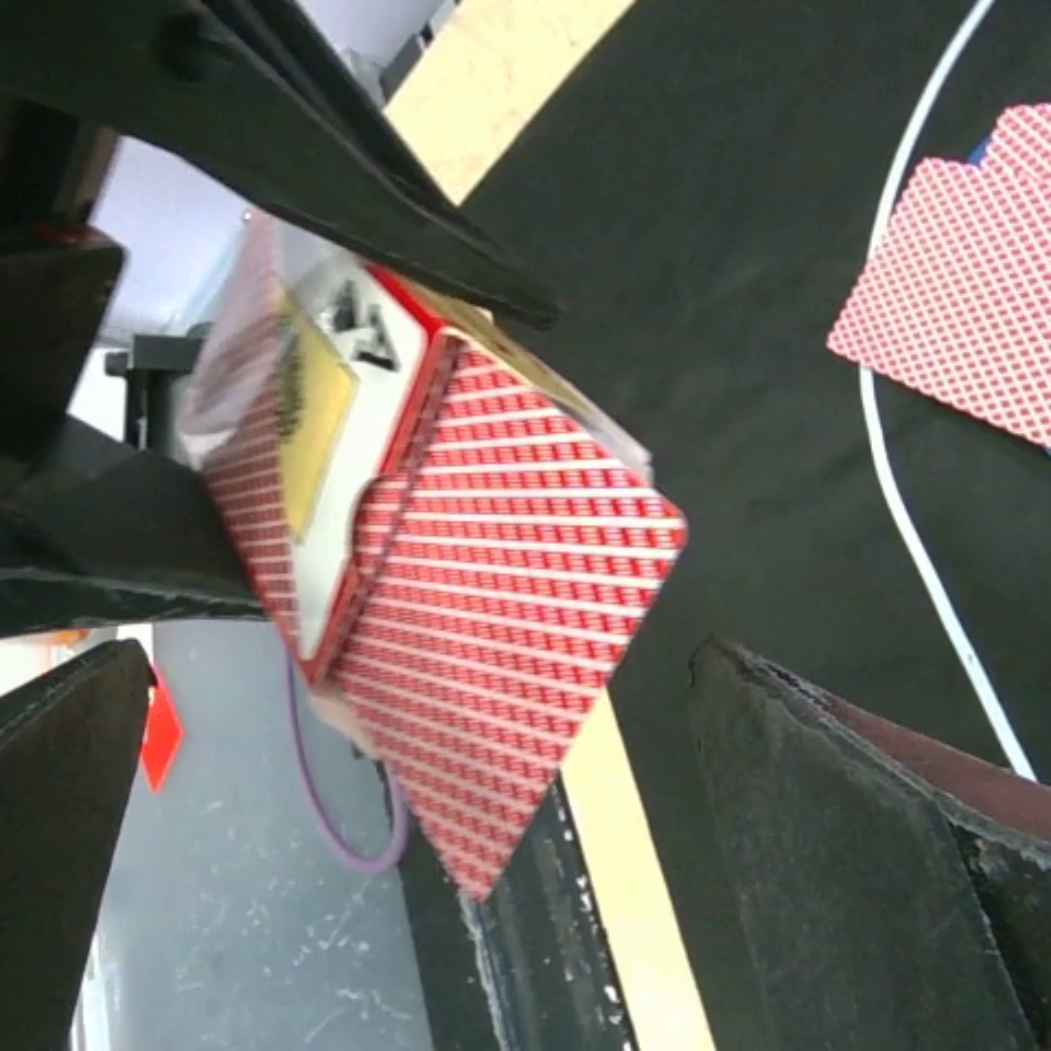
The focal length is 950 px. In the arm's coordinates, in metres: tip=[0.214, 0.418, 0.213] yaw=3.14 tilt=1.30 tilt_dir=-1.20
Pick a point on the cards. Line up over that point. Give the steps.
Cards: at (502, 590)
Where the gripper would land: (408, 706)
Offset right in the picture ≈ 0.030 m
Offset up in the picture ≈ 0.012 m
Picture right, in the arm's axes = (cos(yaw), sin(yaw)) = (cos(3.14), sin(3.14)) = (-1.000, 0.002)
Picture up, in the arm's axes = (-sin(yaw), cos(yaw)) = (-0.002, -1.000)
Move = offset right · picture right + offset up · picture up = 0.030 · (-1.000, 0.002) + 0.012 · (-0.002, -1.000) = (-0.030, -0.012) m
Target = tip + move = (0.214, 0.418) + (-0.030, -0.012) = (0.184, 0.406) m
Length of the move = √((-0.030)² + (-0.012)²) = 0.032 m
Lined up before the move (within 0.02 m)? 0.032 ≥ 0.02, so no
